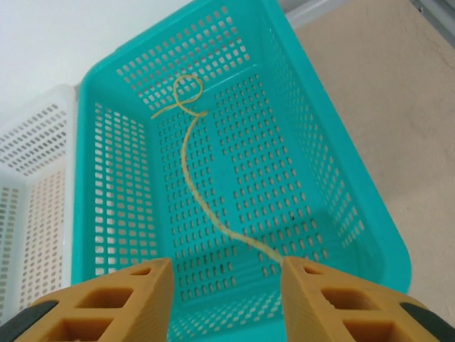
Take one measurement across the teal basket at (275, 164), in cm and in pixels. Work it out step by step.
True size ≈ 26.2 cm
Edges: (73, 261), (342, 124)
Size in the image = √((342 - 73)² + (261 - 124)²) = 302 px
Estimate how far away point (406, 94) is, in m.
0.30
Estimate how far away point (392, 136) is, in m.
0.29
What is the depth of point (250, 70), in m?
0.39
